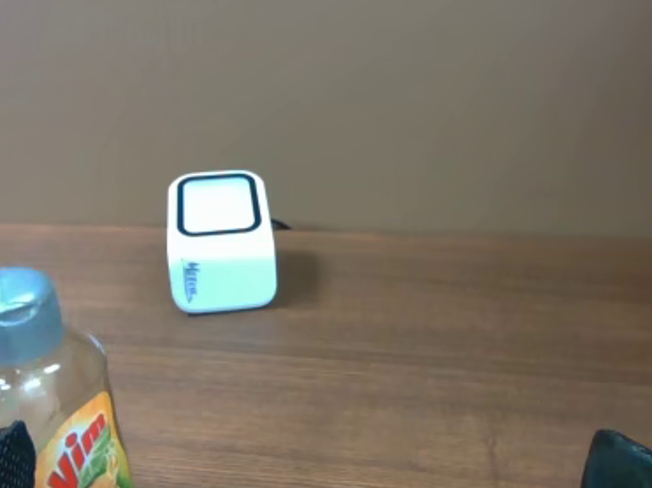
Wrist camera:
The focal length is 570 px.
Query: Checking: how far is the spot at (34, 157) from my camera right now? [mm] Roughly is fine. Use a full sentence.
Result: The estimated depth of the spot at (34, 157) from the camera is 641 millimeters.
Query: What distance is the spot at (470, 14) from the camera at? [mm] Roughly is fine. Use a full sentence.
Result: From where the picture was taken, the spot at (470, 14) is about 534 millimeters away.
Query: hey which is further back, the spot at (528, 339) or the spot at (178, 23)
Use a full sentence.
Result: Of the pair the spot at (528, 339) and the spot at (178, 23), the one farther out is the spot at (178, 23).
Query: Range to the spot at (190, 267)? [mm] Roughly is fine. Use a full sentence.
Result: Judging by eye, the spot at (190, 267) is 470 millimeters from the camera.
